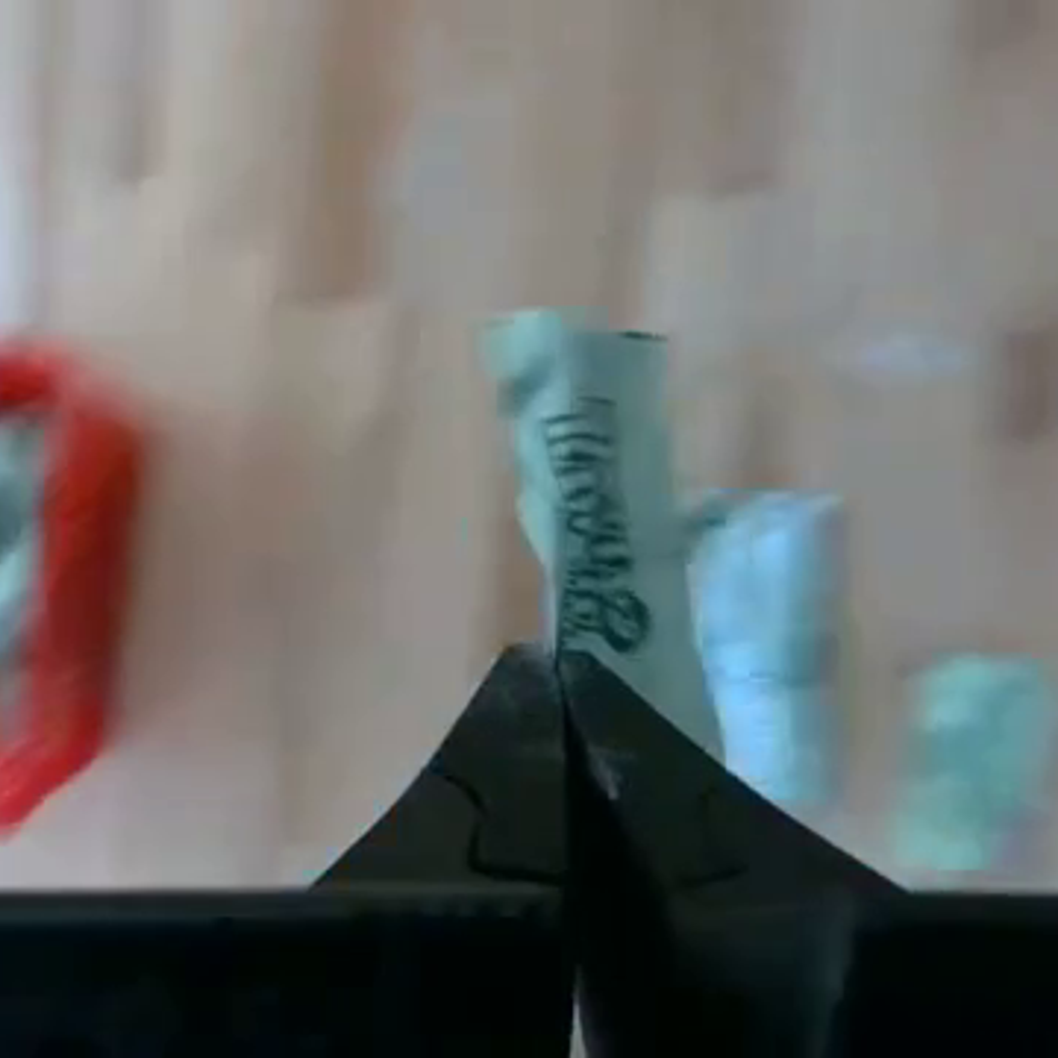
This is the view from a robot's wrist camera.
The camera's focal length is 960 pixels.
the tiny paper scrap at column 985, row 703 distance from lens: 25.9 cm.
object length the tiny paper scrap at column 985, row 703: 6.0 cm.
